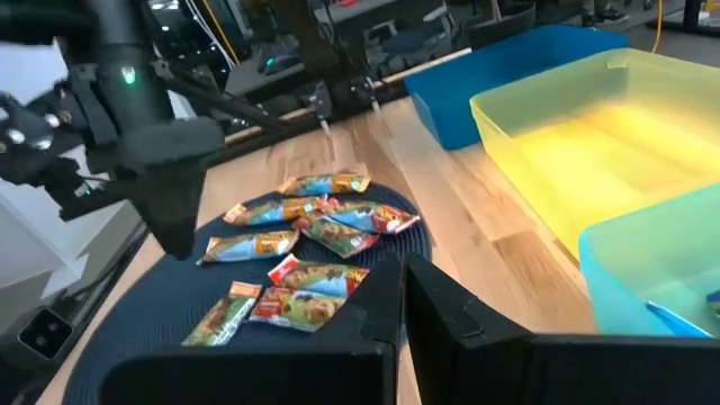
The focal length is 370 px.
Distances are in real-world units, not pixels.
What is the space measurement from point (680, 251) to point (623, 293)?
0.277 feet

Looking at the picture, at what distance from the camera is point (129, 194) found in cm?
24.8

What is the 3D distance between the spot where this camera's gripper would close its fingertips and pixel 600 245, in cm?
16.9

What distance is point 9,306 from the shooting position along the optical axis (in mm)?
2580

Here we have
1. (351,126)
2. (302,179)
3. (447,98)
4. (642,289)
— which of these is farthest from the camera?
(351,126)

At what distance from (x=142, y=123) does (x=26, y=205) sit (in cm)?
326.5

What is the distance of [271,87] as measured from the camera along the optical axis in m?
1.067

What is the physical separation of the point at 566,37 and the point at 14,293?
3.799 m

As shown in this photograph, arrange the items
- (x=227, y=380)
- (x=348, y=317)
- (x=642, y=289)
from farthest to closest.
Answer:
(x=642, y=289), (x=348, y=317), (x=227, y=380)

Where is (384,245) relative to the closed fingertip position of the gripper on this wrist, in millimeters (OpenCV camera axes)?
(10, 23, 252)

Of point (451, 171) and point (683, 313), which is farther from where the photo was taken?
point (451, 171)

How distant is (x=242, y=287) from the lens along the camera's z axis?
14.28 inches

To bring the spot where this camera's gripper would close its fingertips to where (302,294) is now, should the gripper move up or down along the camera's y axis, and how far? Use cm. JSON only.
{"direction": "down", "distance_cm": 6.0}

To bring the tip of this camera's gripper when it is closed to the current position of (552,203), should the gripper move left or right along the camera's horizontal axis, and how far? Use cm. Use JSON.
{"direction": "right", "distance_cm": 13.8}

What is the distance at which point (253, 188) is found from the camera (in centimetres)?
59.6

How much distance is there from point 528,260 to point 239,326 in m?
0.259

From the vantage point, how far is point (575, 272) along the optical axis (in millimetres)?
272

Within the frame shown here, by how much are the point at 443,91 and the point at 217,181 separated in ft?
1.434

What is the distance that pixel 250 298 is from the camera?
347 millimetres

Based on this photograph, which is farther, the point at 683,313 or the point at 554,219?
the point at 554,219

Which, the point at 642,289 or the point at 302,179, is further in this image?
the point at 302,179

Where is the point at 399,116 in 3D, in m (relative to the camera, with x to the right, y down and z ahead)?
(0.065, -0.154, 0.643)

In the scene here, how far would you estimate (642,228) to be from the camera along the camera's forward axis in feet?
0.708

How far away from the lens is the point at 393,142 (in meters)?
0.566

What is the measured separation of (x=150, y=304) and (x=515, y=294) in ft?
1.248

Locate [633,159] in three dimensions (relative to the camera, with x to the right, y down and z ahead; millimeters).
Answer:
(265, -43, 352)

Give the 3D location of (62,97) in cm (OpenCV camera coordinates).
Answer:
(-19.2, -6.8, 23.0)
